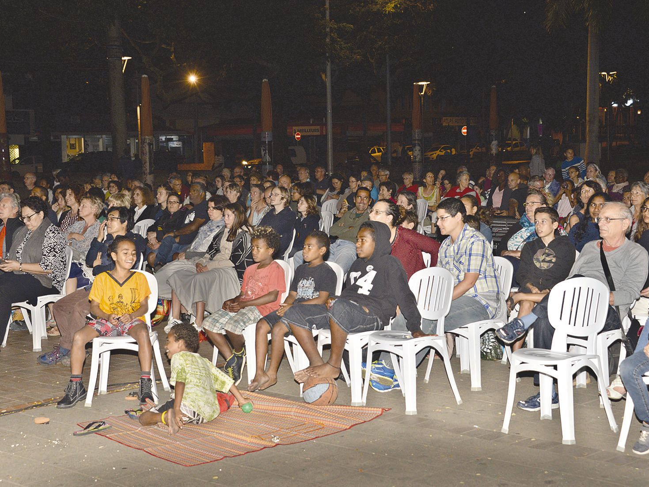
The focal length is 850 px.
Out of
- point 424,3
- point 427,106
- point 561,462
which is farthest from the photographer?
point 427,106

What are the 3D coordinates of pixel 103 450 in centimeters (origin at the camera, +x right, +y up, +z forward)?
(-143, -134, 550)

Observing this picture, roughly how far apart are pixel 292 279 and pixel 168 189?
5.52 metres

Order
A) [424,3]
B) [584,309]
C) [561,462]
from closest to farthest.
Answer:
1. [561,462]
2. [584,309]
3. [424,3]

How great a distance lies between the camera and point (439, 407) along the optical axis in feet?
20.8

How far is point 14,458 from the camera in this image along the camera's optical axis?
538cm

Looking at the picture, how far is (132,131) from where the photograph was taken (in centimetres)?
5222

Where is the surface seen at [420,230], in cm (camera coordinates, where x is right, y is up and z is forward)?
(148, 19, 1310)

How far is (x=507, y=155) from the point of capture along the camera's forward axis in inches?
2054

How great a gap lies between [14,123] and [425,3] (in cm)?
3033

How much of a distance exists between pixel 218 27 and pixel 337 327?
70.2 feet

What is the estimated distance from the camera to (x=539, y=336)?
6.38 metres

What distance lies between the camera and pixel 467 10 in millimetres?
39590

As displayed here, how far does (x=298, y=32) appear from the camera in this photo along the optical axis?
2717cm

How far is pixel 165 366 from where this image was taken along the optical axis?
7.90 meters

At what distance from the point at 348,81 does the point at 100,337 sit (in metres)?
33.5

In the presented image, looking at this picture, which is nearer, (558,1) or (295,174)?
(558,1)

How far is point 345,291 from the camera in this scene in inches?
269

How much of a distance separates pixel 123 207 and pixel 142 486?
14.6 ft

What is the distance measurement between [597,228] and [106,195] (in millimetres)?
9279

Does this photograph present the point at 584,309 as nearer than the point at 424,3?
Yes

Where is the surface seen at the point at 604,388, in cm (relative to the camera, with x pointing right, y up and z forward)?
(190, -99, 580)

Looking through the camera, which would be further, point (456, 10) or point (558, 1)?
point (456, 10)
